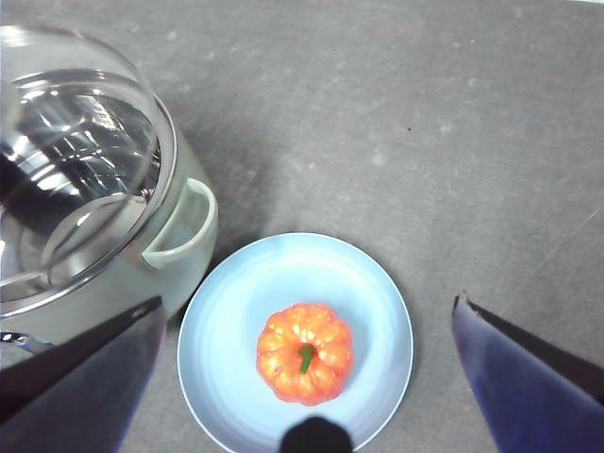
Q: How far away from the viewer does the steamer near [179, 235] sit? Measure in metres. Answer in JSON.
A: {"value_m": 0.331}
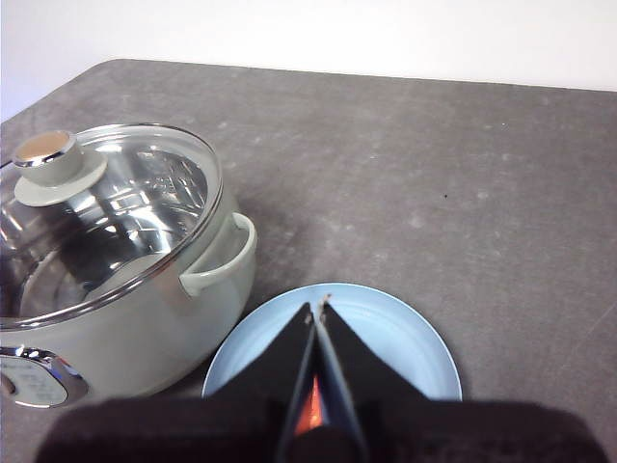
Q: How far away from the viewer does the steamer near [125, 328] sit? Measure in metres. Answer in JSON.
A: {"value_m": 0.302}
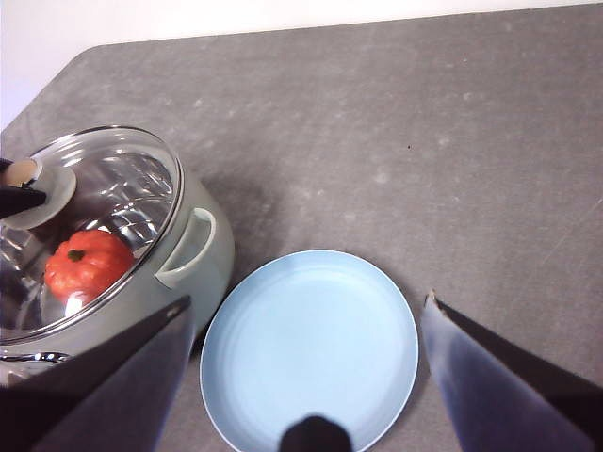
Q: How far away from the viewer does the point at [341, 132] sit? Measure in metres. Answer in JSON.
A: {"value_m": 0.570}
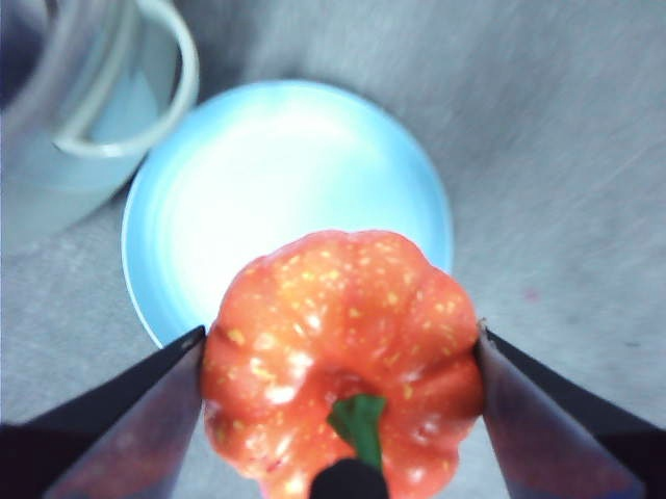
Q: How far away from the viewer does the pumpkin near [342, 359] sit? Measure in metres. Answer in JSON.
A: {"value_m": 0.105}
